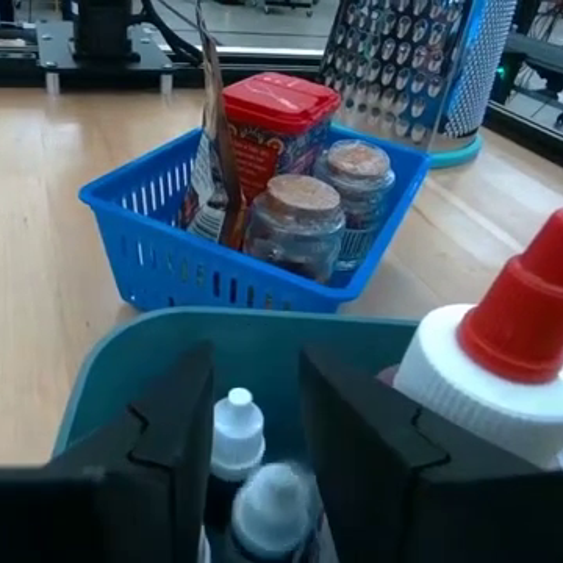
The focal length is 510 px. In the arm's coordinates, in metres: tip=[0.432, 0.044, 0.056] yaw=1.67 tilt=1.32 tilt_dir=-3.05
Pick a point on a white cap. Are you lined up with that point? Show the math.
White cap: pixel (238, 419)
Where the gripper would land if it went straight down: (247, 456)
Offset right in the picture ≈ -0.002 m
Offset up in the picture ≈ 0.007 m
Picture right, in the arm's axes = (cos(yaw), sin(yaw)) = (cos(1.67), sin(1.67)) = (-0.099, 0.995)
Picture up, in the arm's axes = (-sin(yaw), cos(yaw)) = (-0.995, -0.099)
Move = offset right × picture right + offset up × picture up = -0.002 × (-0.099, 0.995) + 0.007 × (-0.995, -0.099) = (-0.007, -0.003) m
Goal = tip + move = (0.432, 0.044) + (-0.007, -0.003) = (0.425, 0.041) m
Length of the move = √((-0.007)² + (-0.003)²) = 0.008 m
Lined up (within 0.02 m)? 0.008 < 0.02, so yes
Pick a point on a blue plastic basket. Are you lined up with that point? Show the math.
Blue plastic basket: pixel (175, 268)
Where the gripper would land if it went straight down: (247, 456)
Offset right in the picture ≈ -0.023 m
Offset up in the picture ≈ 0.083 m
Picture right, in the arm's axes = (cos(yaw), sin(yaw)) = (cos(1.67), sin(1.67)) = (-0.099, 0.995)
Picture up, in the arm's axes = (-sin(yaw), cos(yaw)) = (-0.995, -0.099)
Move = offset right × picture right + offset up × picture up = -0.023 × (-0.099, 0.995) + 0.083 × (-0.995, -0.099) = (-0.080, -0.031) m
Goal = tip + move = (0.432, 0.044) + (-0.080, -0.031) = (0.352, 0.013) m
Length of the move = √((-0.080)² + (-0.031)²) = 0.086 m
Lined up (within 0.02 m)? 0.086 ≥ 0.02, so no
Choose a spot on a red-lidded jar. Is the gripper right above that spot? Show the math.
Red-lidded jar: pixel (280, 107)
Where the gripper would land if it went straight down: (247, 456)
Offset right in the picture ≈ 0.017 m
Offset up in the picture ≈ 0.148 m
Picture right, in the arm's axes = (cos(yaw), sin(yaw)) = (cos(1.67), sin(1.67)) = (-0.099, 0.995)
Picture up, in the arm's axes = (-sin(yaw), cos(yaw)) = (-0.995, -0.099)
Move = offset right × picture right + offset up × picture up = 0.017 × (-0.099, 0.995) + 0.148 × (-0.995, -0.099) = (-0.149, 0.002) m
Goal = tip + move = (0.432, 0.044) + (-0.149, 0.002) = (0.283, 0.046) m
Length of the move = √((-0.149)² + 0.002²) = 0.149 m
Lined up (within 0.02 m)? 0.149 ≥ 0.02, so no
